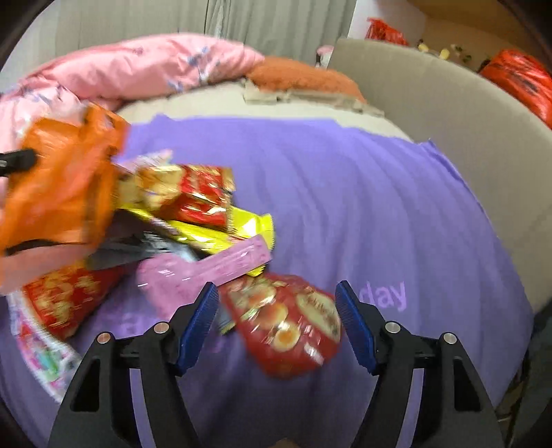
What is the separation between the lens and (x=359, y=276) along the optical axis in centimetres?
17.5

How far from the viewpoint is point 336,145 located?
1.115 ft

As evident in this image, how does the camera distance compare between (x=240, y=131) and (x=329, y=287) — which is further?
(x=240, y=131)

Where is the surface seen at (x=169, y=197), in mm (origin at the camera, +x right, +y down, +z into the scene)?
(-80, -26, 146)

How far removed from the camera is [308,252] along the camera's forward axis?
0.607ft

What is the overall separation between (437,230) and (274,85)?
1.790 ft

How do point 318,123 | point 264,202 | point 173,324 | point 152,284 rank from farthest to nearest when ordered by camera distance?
point 318,123, point 264,202, point 152,284, point 173,324

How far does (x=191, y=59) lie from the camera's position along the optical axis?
17.21 inches

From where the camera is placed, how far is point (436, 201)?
0.286 metres

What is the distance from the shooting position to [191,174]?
0.162 metres

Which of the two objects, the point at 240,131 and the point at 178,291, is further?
the point at 240,131

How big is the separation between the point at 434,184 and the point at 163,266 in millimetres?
451

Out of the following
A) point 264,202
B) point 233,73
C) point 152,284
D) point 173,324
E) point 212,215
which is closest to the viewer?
point 173,324

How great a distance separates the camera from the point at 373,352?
0.062 m

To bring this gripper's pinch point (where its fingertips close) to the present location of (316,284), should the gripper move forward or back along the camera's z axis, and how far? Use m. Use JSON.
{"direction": "forward", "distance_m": 0.035}

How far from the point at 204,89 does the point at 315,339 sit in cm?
69.0

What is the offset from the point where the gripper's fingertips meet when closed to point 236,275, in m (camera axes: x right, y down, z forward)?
(-0.026, -0.008, 0.004)

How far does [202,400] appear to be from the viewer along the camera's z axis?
0.310 ft

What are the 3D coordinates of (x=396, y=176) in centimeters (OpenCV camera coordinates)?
(20.2, -9.2, 30.7)

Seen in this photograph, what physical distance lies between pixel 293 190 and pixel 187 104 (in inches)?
15.72

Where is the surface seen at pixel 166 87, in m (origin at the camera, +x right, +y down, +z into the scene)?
(-0.309, -0.408, 0.437)

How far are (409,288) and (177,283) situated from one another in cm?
19.9

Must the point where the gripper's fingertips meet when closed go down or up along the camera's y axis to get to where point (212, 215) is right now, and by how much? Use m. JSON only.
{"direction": "up", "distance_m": 0.049}

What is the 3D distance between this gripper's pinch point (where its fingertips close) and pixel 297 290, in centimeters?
1.3

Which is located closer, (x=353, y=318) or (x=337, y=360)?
(x=353, y=318)

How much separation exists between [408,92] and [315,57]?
143.1 centimetres

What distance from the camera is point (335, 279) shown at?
0.170 meters
